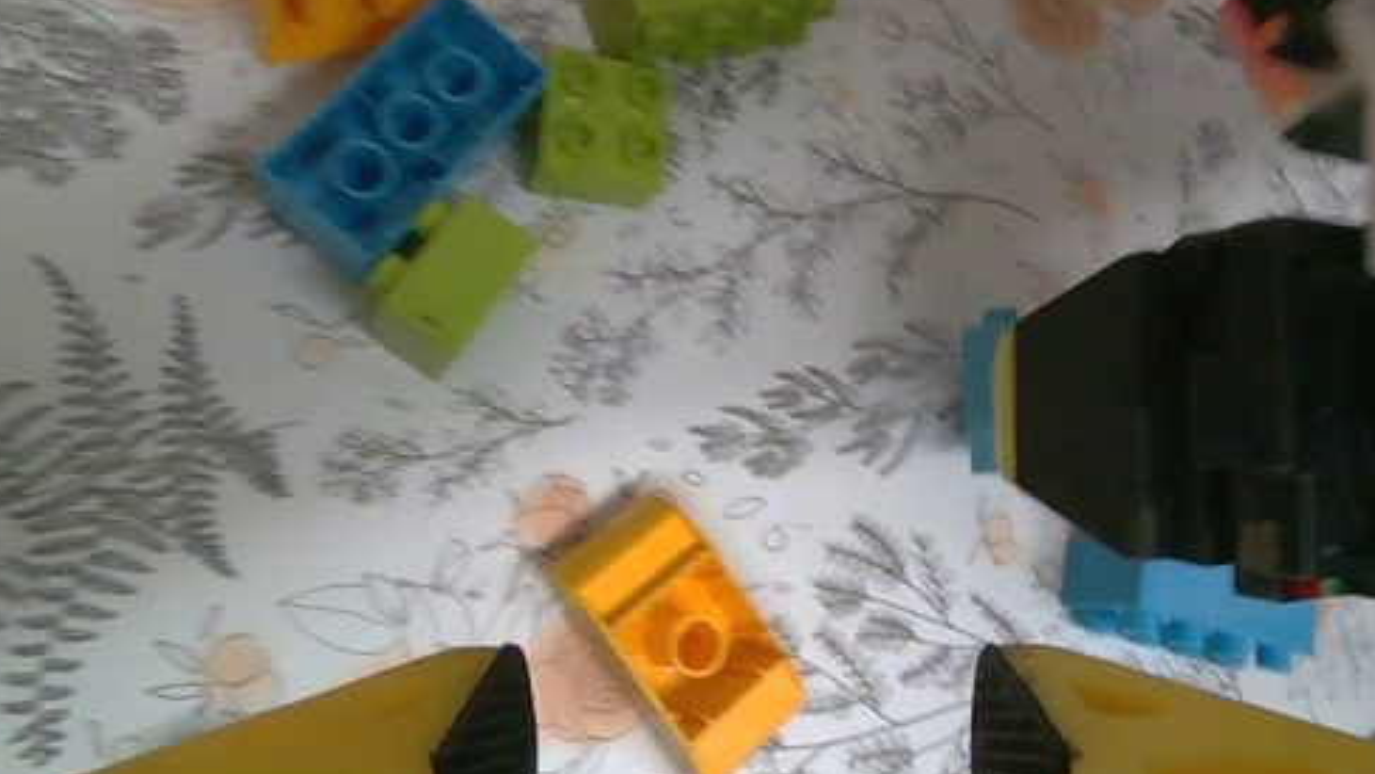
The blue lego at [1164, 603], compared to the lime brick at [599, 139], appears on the right side in the image.
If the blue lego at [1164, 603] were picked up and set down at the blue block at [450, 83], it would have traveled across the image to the left.
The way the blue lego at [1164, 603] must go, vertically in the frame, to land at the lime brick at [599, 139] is up.
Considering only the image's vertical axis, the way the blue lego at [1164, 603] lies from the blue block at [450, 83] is down.
